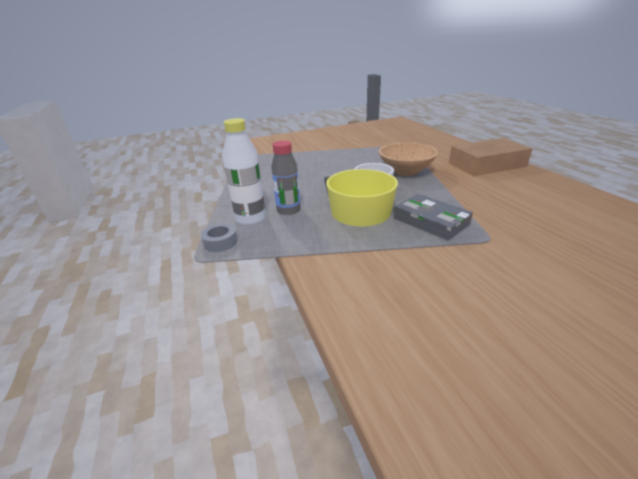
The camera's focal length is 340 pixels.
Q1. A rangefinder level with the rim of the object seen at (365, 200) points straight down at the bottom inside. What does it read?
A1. around 5.2 centimeters

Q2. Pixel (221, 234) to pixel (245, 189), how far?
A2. around 7.9 centimeters

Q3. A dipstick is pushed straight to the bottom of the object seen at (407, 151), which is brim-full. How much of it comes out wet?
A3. around 3.6 centimeters

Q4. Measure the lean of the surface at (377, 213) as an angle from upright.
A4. around 7 deg

